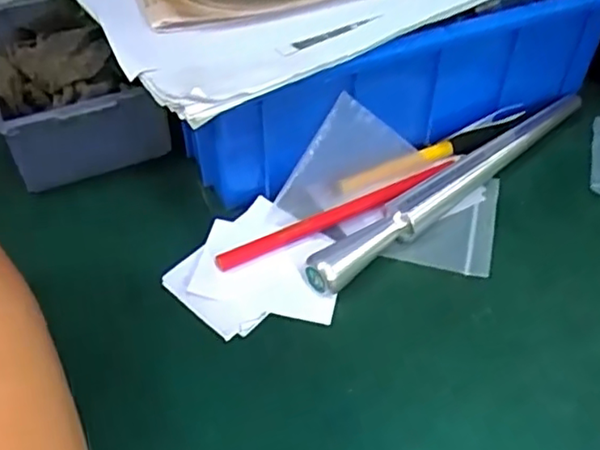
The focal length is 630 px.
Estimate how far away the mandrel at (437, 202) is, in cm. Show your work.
Edges: (310, 283), (581, 99)
Real size ≈ 18.9 cm
Size in the image = √((581 - 310)² + (283 - 99)²) = 328 px
Depth = focal length · real size / size in the image = 630 · 18.9 / 328 = 36.3 cm
